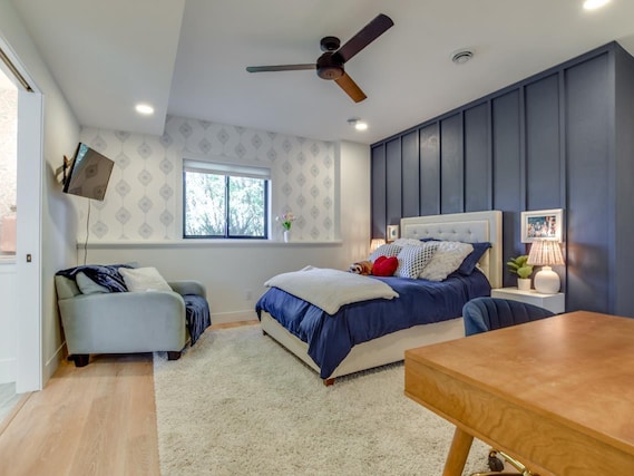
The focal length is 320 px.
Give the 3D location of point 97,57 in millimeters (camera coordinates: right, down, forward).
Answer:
(-1530, -1257, 2173)

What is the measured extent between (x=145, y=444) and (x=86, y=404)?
0.70 meters

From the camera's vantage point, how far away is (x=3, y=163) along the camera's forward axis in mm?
2449

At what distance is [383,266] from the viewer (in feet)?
11.3

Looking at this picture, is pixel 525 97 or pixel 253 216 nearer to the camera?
pixel 525 97

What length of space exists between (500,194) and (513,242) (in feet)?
1.70

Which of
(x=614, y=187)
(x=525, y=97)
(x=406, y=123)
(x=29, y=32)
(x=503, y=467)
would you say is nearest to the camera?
(x=503, y=467)

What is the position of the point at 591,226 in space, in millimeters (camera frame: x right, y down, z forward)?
(2266, -92, 2663)

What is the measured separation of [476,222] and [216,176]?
10.6ft

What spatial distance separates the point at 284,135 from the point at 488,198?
2796mm

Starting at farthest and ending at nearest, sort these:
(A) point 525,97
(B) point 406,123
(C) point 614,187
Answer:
(B) point 406,123
(A) point 525,97
(C) point 614,187

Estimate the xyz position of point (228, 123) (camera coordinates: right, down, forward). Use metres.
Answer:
(-1.16, -1.51, 4.14)

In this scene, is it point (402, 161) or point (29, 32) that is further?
point (402, 161)

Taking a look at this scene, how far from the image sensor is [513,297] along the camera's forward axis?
293 cm

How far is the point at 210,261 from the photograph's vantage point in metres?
3.99

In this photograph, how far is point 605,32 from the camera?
7.94 ft

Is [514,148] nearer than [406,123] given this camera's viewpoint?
Yes

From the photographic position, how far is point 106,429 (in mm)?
1753

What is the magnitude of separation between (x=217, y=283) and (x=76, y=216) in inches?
65.7

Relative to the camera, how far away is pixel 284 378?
7.87 feet

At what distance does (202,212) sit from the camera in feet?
13.6

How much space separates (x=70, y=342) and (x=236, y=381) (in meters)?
1.42

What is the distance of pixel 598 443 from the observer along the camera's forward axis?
0.51 meters
